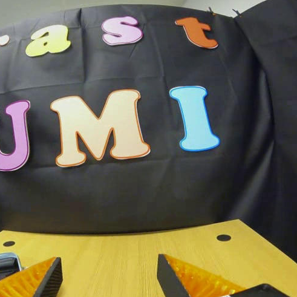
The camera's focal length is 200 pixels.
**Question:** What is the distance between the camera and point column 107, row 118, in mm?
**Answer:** 780 millimetres.

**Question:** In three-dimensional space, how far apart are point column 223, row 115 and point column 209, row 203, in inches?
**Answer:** 17.6 inches.

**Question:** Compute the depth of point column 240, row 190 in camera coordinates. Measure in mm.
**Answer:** 833 millimetres.

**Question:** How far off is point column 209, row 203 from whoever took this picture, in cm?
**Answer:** 80.0 centimetres.

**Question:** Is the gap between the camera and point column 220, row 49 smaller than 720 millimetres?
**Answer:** No.

